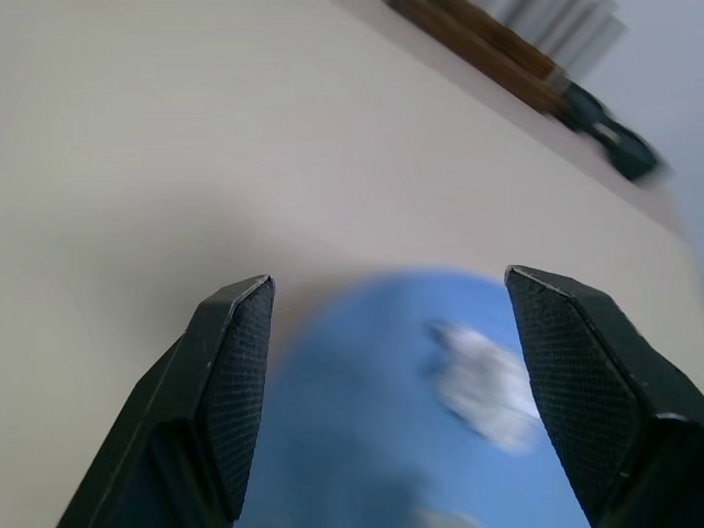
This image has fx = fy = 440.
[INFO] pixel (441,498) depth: 5.5in
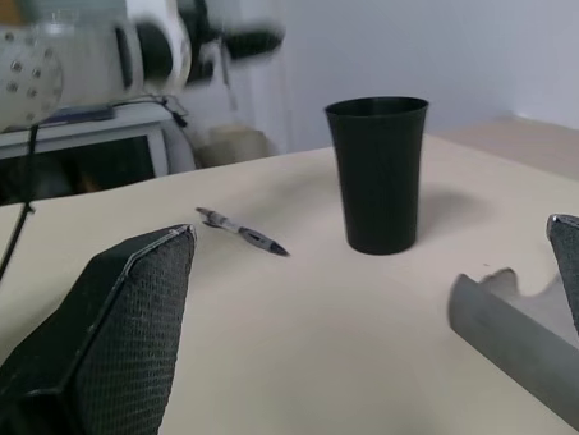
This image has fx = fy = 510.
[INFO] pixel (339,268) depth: 15.4in
